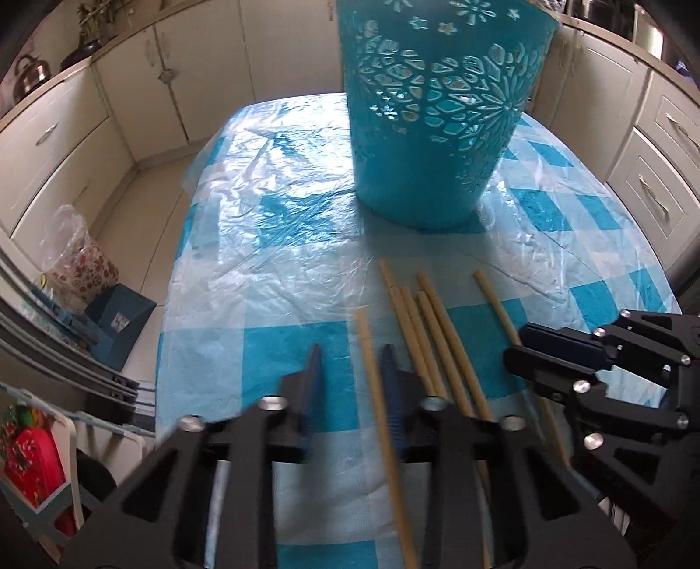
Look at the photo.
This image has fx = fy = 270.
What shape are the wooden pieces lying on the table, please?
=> Long, thin, straight sticks
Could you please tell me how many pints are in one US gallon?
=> There are eight US pints in one US gallon.
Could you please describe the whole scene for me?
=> The view shows a table in what looks like a kitchen, covered with a blue and white checked cloth under a shiny clear layer. Several thin wooden sticks and a teal container with a cut-out pattern are on the table, with black gripper parts in the foreground. Pale cabinets and drawers line the room behind it.
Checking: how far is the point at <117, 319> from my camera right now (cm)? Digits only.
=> 57.6
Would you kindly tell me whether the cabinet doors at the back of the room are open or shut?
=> The cabinet doors at the back are shut.
